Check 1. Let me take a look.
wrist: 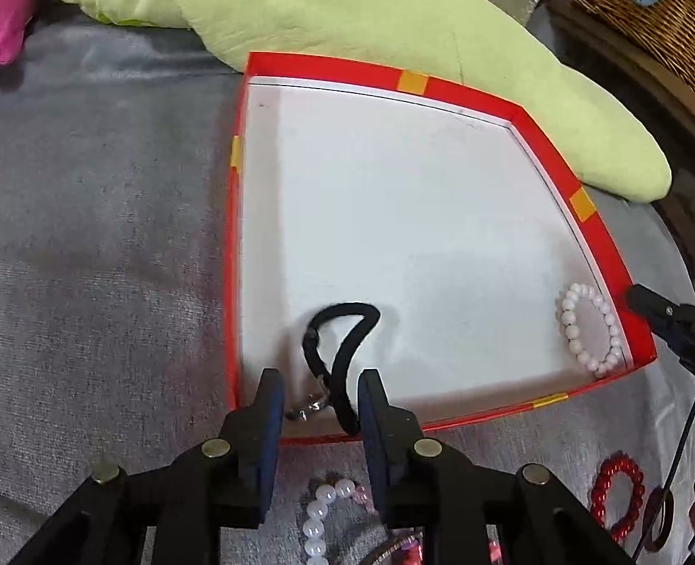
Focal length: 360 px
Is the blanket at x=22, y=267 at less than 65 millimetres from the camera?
No
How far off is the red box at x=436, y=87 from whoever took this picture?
Roughly 282 millimetres
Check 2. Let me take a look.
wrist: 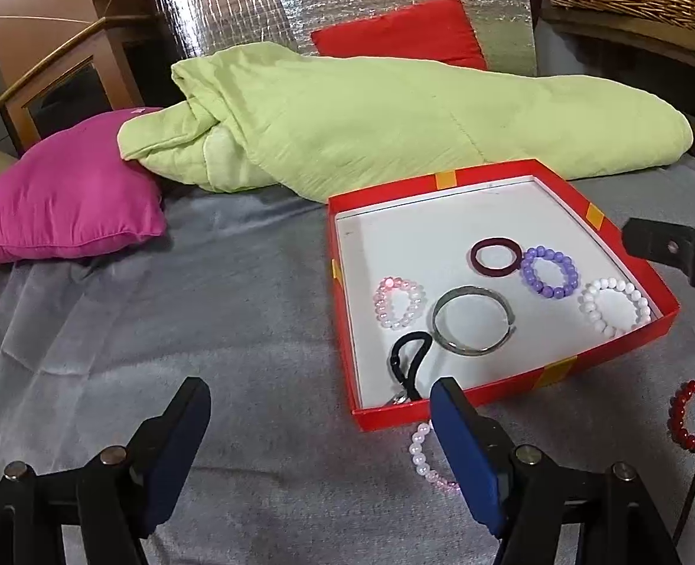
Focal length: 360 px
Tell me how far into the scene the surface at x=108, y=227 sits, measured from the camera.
Roughly 409 millimetres
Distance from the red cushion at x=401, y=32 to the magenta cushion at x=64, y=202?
Roughly 830 millimetres
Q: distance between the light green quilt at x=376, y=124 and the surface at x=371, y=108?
Roughly 20 millimetres
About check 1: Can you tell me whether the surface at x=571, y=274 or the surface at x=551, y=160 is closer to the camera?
The surface at x=571, y=274
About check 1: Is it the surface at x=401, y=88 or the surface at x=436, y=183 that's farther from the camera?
The surface at x=401, y=88
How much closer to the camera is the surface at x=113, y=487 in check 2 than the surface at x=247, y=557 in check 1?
44 millimetres
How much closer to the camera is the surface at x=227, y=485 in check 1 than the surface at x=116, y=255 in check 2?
424 millimetres
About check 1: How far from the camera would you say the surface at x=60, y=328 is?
Roughly 120 millimetres
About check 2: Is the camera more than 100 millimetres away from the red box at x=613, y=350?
Yes
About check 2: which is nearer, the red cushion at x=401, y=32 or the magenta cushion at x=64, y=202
The magenta cushion
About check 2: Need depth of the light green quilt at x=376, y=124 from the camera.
Roughly 392 millimetres
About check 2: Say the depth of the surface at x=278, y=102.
Roughly 389 millimetres
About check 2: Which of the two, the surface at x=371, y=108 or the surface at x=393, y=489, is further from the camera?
The surface at x=371, y=108
